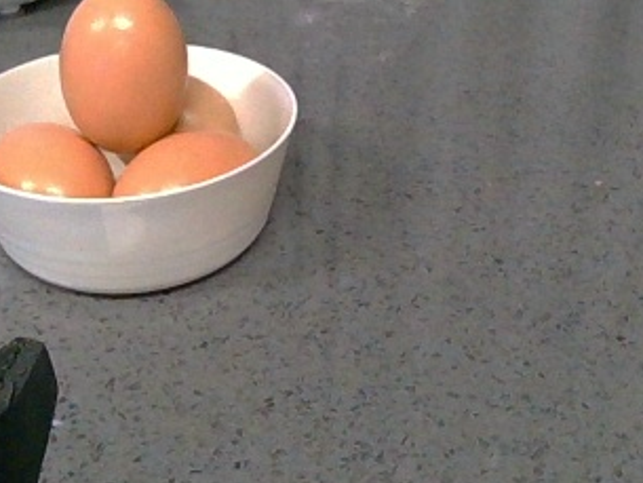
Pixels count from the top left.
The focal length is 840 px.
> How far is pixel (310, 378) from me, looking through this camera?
25.0 centimetres.
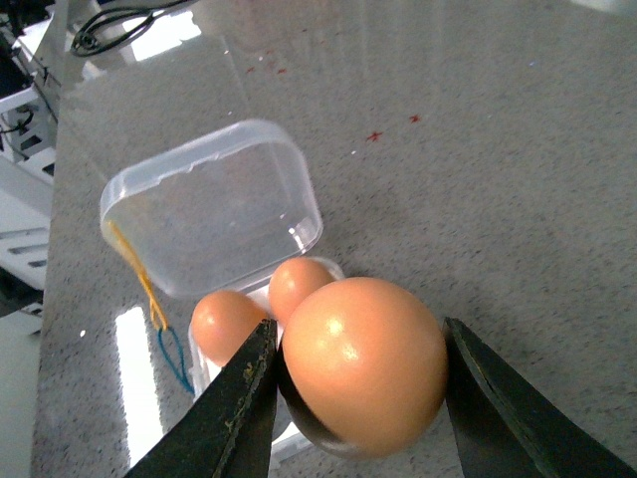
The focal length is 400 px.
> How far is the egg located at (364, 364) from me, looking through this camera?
8.1 centimetres.
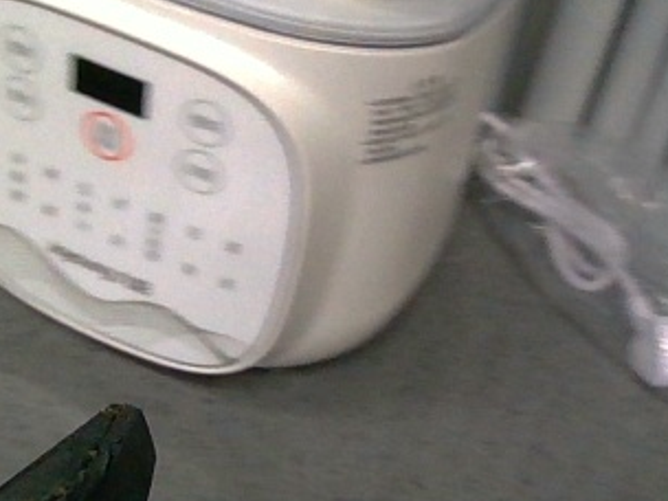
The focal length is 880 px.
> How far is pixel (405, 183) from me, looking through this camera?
33.7 centimetres.
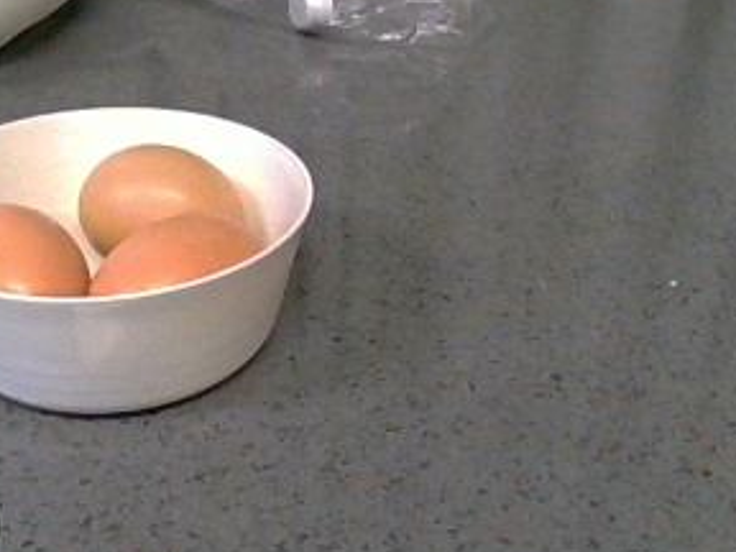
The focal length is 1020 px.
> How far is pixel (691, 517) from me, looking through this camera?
25.4 centimetres.
